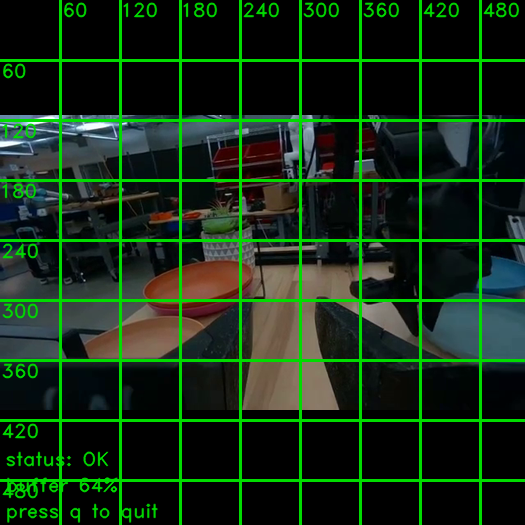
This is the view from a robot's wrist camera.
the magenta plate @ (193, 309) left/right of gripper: left
